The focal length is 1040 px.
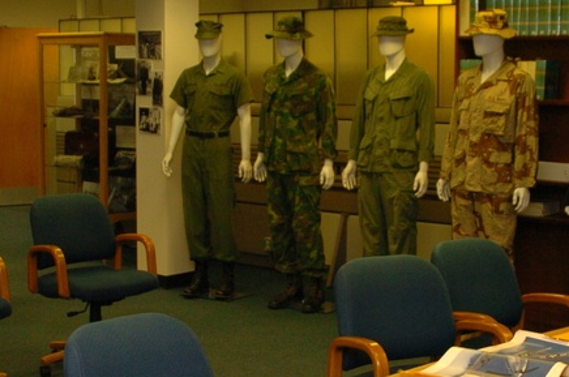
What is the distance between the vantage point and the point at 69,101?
10.4 meters

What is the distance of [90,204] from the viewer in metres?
5.81

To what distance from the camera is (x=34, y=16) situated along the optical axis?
13.4m

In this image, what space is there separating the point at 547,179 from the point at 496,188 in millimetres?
409

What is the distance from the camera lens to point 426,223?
722 cm

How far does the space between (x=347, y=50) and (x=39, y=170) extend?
566cm

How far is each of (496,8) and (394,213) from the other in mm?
1424

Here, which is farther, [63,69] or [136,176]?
[63,69]

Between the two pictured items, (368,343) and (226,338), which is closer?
(368,343)

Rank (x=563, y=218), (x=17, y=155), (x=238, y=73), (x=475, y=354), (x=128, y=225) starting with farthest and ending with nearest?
(x=17, y=155) > (x=128, y=225) > (x=238, y=73) > (x=563, y=218) > (x=475, y=354)

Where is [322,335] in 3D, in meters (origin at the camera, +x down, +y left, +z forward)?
(0.91, -0.24, 6.40)

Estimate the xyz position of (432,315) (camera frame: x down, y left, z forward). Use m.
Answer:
(0.44, -0.52, 3.63)

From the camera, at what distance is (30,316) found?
6963 millimetres

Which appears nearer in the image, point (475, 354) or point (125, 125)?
point (475, 354)

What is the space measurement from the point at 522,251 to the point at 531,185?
2.70 ft

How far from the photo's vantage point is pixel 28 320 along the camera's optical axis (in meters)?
6.85

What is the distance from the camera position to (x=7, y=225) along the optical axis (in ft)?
36.3

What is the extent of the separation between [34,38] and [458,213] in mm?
8236

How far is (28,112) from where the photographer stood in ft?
42.6

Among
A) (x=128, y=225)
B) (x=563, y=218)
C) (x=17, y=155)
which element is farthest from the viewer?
(x=17, y=155)

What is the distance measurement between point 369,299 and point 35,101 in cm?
1029

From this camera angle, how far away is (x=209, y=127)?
7.45 metres

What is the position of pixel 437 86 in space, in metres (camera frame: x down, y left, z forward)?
(-0.78, -1.18, 8.00)
